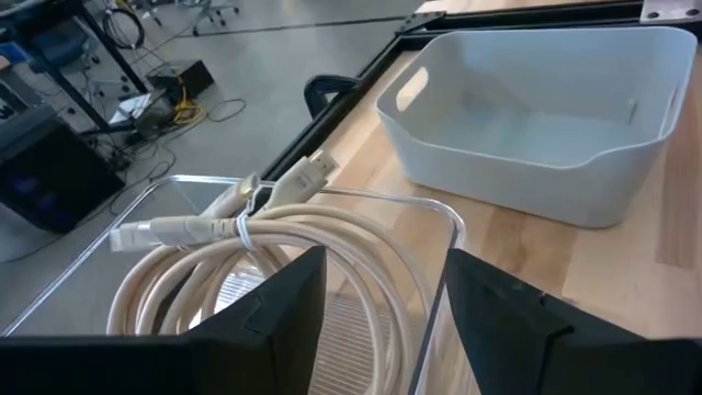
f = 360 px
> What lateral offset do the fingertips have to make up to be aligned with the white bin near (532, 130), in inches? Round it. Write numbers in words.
Right by six inches.
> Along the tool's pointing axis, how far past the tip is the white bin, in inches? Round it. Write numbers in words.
Nine inches.
